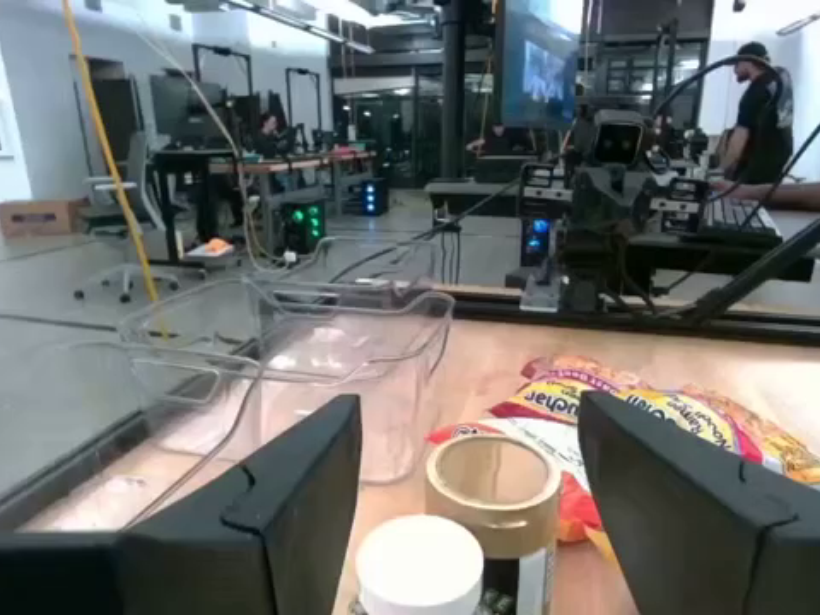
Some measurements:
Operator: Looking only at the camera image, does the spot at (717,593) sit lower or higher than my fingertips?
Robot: lower
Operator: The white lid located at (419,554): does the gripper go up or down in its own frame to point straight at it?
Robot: down
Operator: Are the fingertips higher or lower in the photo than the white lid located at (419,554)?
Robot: higher
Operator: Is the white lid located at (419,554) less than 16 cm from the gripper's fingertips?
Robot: yes
